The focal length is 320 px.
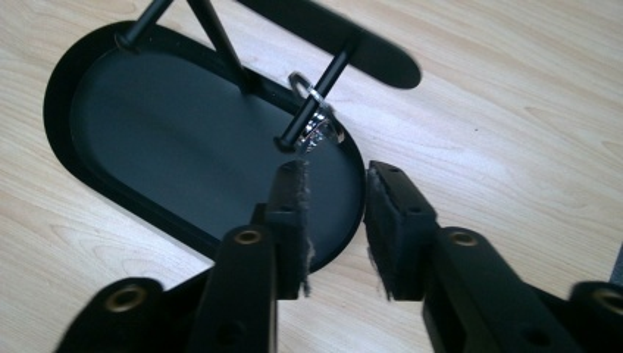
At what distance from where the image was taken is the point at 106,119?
0.30 meters

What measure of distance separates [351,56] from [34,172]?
1.102 ft

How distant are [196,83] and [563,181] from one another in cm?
35.3

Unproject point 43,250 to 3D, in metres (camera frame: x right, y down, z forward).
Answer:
(-0.245, 0.068, 0.291)

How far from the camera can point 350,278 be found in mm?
284

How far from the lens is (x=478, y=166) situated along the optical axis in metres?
0.29

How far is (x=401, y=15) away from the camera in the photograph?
12.18 inches

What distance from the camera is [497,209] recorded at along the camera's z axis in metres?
0.29

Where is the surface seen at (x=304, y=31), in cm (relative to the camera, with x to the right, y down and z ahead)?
(-0.2, -5.2, 11.5)

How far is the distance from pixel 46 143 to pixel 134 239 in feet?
0.42

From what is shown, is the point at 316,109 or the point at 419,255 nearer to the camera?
the point at 419,255

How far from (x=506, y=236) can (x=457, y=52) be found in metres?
0.18

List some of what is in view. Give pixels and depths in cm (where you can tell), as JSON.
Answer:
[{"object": "rack", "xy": [331, 34], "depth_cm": 10.7}, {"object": "key ring", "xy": [312, 122]}, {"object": "peg", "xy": [312, 103], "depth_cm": 10.3}]

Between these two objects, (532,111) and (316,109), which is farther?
(532,111)

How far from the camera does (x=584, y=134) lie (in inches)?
11.57

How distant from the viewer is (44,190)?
0.30 m

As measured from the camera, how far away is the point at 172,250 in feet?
0.95

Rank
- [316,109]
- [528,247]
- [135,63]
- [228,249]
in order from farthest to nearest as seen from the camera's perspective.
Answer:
1. [135,63]
2. [528,247]
3. [316,109]
4. [228,249]
